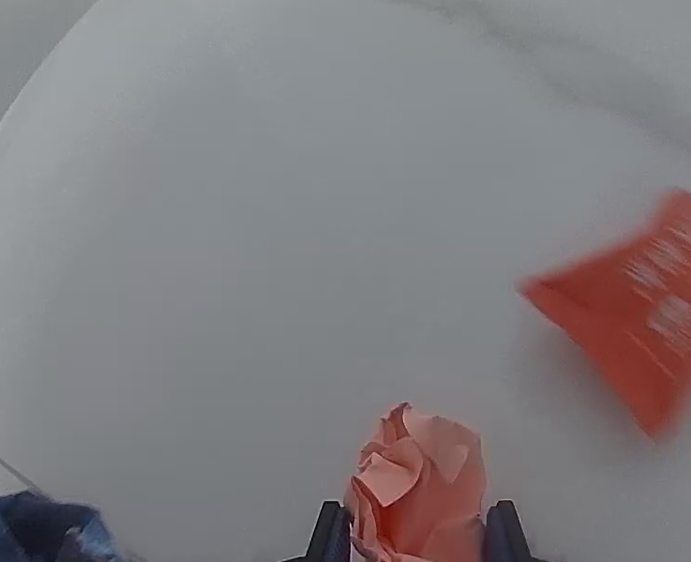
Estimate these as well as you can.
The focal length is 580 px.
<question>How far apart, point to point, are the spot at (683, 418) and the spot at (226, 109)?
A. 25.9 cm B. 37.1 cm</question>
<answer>A</answer>
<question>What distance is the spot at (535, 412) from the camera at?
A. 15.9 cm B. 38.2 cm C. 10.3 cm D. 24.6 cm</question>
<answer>A</answer>
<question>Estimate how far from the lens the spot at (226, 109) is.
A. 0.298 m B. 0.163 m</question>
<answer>A</answer>
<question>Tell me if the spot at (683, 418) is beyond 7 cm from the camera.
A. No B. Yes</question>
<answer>B</answer>
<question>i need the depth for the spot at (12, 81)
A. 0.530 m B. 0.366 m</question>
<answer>A</answer>
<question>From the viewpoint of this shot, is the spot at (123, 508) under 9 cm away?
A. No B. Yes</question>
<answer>A</answer>
